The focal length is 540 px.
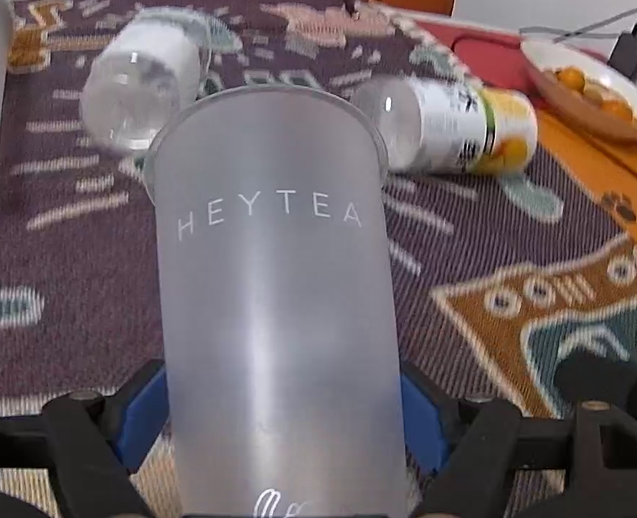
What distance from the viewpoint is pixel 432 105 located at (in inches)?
12.52

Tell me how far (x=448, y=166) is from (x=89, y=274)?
0.761 ft

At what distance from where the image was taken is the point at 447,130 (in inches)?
12.72

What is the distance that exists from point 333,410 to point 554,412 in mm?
178

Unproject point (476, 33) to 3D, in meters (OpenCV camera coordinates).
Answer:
(0.220, -0.306, 0.664)

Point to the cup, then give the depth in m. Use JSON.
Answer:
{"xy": [272, 284], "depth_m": 0.122}

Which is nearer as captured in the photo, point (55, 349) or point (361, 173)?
point (361, 173)

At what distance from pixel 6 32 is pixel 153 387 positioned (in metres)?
0.323

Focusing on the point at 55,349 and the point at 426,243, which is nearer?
the point at 55,349

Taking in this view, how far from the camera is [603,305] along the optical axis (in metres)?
0.309

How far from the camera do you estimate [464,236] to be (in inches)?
12.67

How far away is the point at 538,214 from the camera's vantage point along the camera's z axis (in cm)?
36.3

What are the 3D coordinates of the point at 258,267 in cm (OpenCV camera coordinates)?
(-1.4, 0.2, 12.3)

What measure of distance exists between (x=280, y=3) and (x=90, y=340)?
1.512 feet

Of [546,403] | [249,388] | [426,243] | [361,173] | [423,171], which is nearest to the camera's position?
[249,388]

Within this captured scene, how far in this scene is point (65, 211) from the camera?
267 millimetres

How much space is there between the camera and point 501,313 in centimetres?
28.1

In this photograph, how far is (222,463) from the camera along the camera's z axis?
11.2 centimetres
